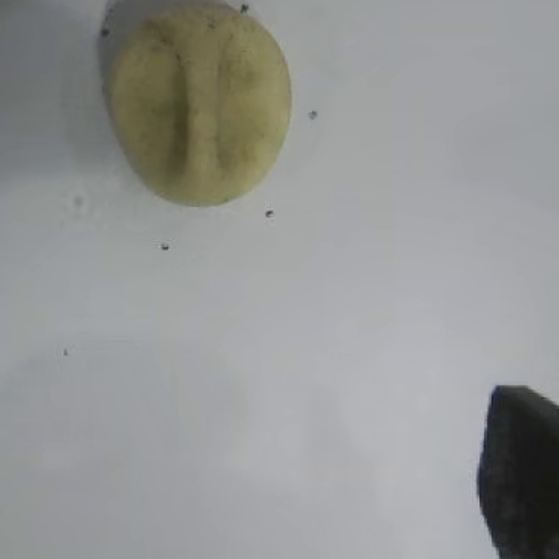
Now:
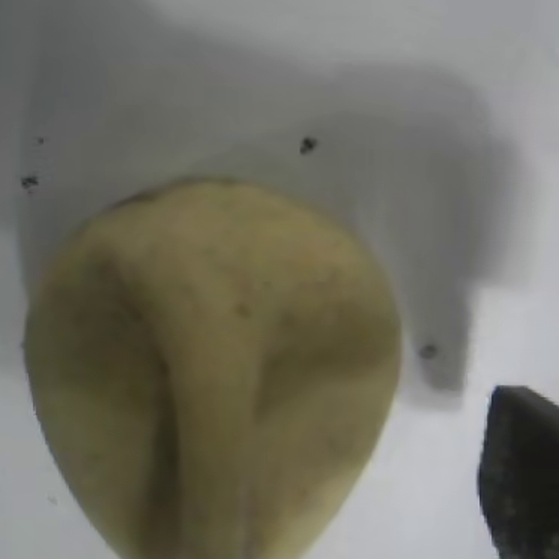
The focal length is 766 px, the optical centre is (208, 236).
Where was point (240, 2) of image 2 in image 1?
out of view
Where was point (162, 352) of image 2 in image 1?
[177, 51]
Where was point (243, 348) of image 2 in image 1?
[212, 50]
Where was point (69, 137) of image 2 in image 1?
[126, 0]
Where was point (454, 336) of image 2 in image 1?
[327, 103]
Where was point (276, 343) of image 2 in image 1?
[228, 55]
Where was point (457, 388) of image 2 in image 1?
[331, 133]
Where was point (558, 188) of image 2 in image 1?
[371, 22]
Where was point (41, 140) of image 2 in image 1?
[112, 2]
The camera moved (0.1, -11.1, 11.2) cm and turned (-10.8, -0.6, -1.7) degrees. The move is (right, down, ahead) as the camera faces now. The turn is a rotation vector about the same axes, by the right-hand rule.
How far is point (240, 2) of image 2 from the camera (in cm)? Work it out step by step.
In image 1: out of view, so can't triangulate
Depth by eye ≈ 12.5 cm
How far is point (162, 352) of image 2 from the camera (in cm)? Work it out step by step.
In image 1: (177, 51)
Lens distortion: small
Corrected for the turn = (177, 51) rotated by (10.8, 0.6, 1.7) degrees = (191, -112)
Shift in y = -112 - 352 = -464 px
Pixels from centre = -112 - 236 = -348 px
Depth = (focal length * move down - pixels from centre * move ahead) / shift = (766 * (-11.1) - (-348) * 11.2) / (-464) = (-8502.6 - (-3897.6)) / (-464) = -4605 / (-464) = 9.9 cm
